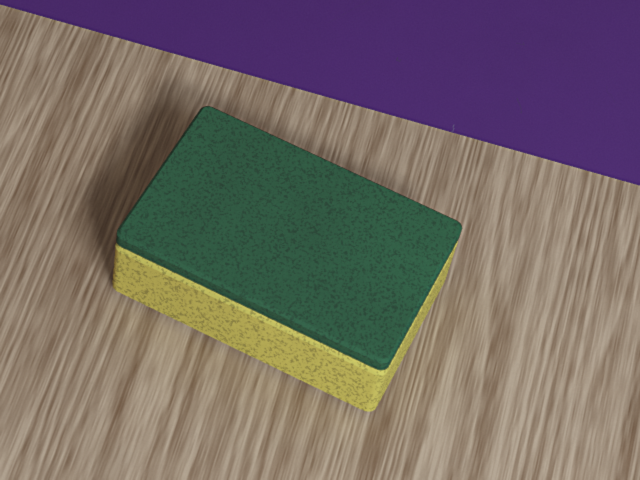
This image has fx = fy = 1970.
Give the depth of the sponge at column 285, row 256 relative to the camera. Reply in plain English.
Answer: Approximately 59.3 centimetres.
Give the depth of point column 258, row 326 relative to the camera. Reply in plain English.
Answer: Approximately 59.2 centimetres.
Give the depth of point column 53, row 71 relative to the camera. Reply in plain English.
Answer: Approximately 66.2 centimetres.
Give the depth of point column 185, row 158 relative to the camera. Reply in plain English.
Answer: Approximately 60.9 centimetres.
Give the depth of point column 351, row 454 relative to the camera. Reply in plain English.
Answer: Approximately 59.4 centimetres.
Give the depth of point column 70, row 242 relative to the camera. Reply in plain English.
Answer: Approximately 62.4 centimetres.
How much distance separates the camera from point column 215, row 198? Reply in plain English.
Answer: I'd say 60.2 centimetres.
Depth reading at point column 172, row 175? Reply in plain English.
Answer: 60.5 centimetres or so.
